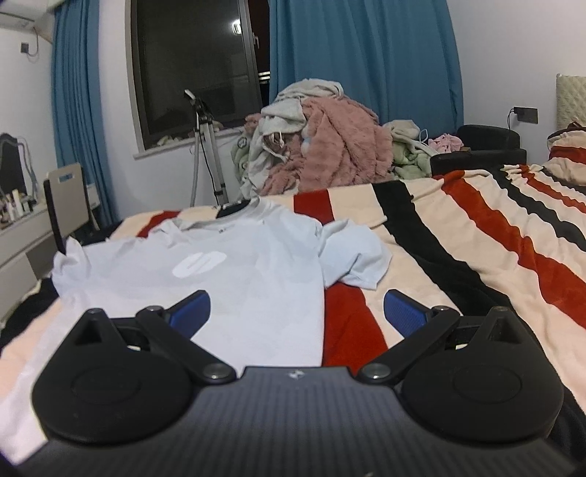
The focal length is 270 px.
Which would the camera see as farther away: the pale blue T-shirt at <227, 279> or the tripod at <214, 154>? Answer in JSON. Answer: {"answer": "tripod"}
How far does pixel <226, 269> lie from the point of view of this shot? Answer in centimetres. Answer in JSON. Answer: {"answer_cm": 43.0}
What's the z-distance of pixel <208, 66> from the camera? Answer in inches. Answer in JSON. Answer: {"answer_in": 63.4}
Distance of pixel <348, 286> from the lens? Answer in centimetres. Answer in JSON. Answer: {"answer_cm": 38.2}
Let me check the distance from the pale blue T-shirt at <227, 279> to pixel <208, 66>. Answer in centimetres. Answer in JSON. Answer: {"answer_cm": 179.8}
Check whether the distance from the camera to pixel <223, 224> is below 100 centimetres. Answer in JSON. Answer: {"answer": true}
